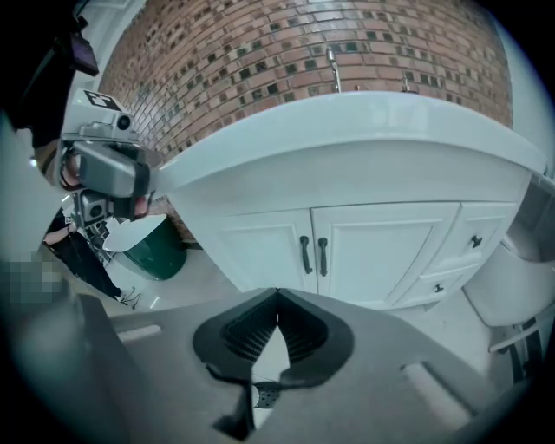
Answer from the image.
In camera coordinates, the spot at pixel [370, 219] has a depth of 19.2 cm.
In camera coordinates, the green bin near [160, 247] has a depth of 94.3 cm.
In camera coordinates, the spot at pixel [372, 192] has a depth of 16.3 cm.
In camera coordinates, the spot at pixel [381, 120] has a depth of 8.2 cm.
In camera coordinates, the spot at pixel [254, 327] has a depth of 7.0 cm.
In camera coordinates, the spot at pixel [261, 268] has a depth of 37.1 cm.
